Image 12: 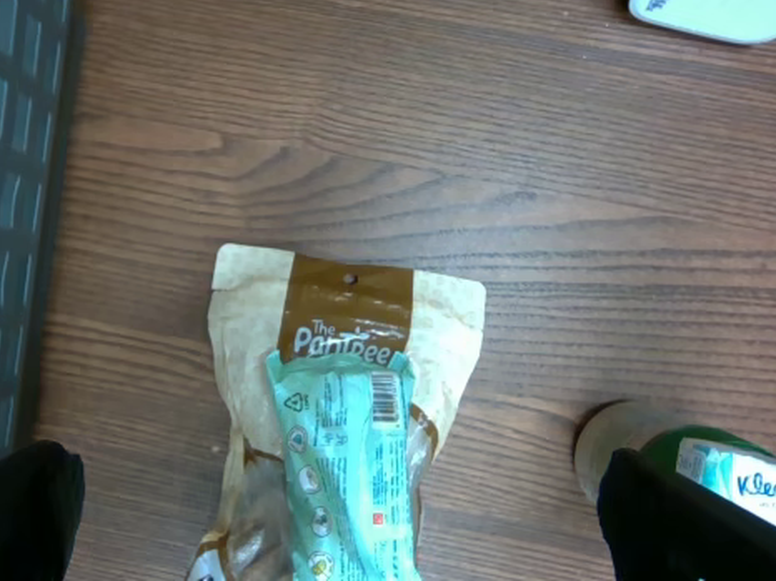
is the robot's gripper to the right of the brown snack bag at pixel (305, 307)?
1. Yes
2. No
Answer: 1.
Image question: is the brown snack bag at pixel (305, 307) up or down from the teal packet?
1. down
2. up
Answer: 2.
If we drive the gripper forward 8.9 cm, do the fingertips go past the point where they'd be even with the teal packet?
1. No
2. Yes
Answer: 1.
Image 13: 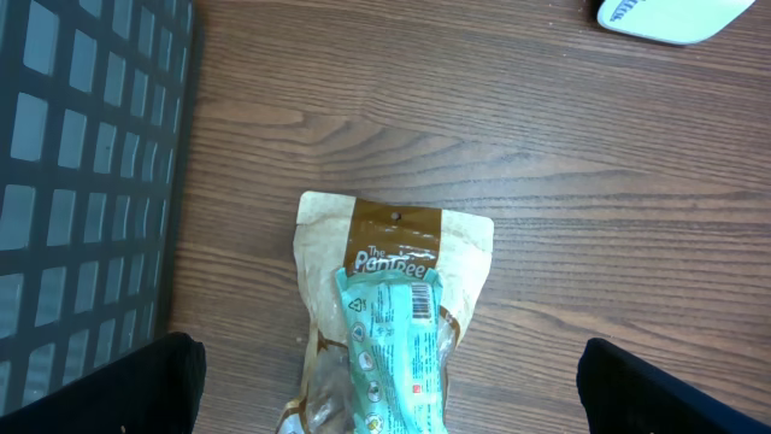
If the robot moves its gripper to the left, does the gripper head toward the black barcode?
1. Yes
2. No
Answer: 2.
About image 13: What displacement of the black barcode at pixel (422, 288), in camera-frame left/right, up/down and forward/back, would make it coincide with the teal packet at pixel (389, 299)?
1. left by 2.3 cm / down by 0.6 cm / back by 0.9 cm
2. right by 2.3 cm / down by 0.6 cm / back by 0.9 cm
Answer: 1.
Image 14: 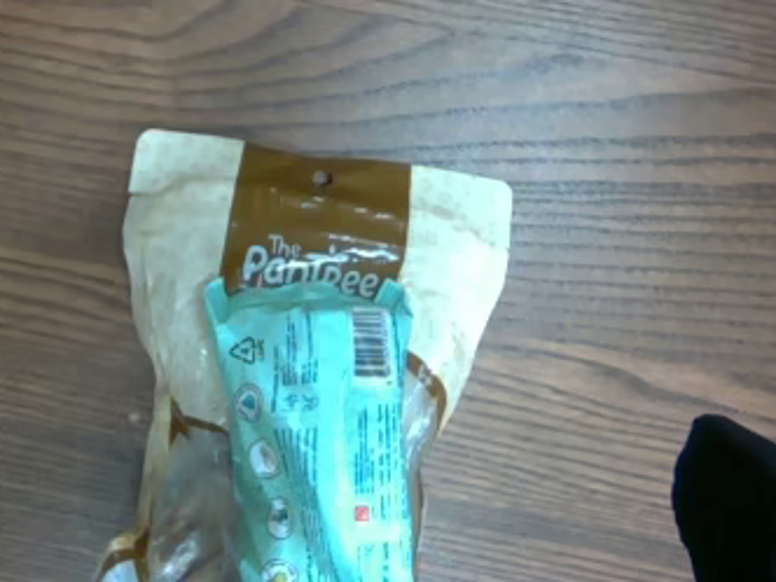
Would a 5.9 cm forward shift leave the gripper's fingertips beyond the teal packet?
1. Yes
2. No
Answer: 2.
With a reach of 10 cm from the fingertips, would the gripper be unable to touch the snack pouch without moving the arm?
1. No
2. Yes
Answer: 2.
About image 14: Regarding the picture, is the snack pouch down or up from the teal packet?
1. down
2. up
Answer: 2.
